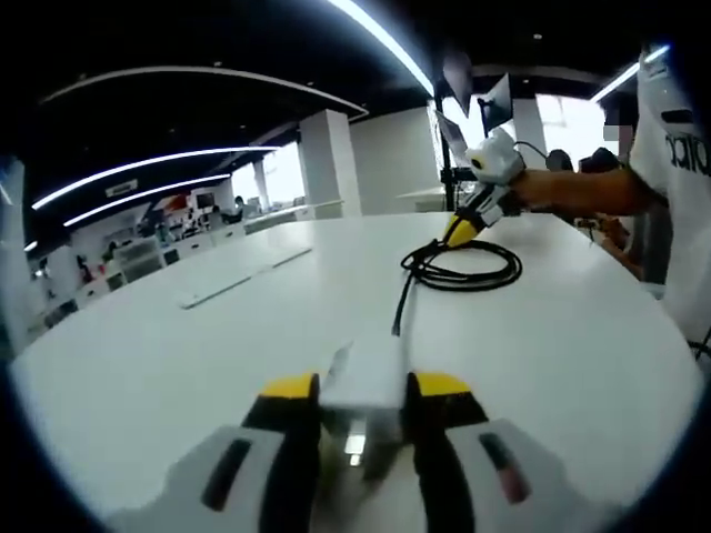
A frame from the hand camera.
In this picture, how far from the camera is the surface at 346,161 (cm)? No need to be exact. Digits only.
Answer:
467
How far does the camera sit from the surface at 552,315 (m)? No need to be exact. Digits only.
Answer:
0.15
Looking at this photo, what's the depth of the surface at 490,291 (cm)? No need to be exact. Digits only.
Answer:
22
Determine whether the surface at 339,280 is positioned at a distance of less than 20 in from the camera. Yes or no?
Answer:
yes
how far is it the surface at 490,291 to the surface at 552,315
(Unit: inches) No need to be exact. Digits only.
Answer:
3
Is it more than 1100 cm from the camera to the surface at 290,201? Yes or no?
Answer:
no
